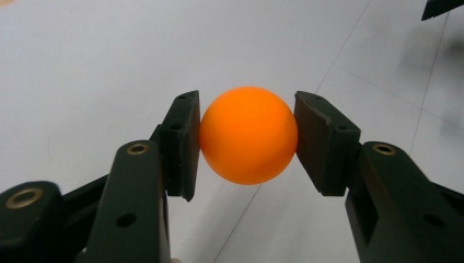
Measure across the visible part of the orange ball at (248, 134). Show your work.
Real span: about 4.3 cm
Edges: (248, 87), (248, 184)
Span in pixels = 184 - 87 = 97 px
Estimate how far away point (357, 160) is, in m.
0.08
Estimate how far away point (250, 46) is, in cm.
24.0
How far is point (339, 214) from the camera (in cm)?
16.5
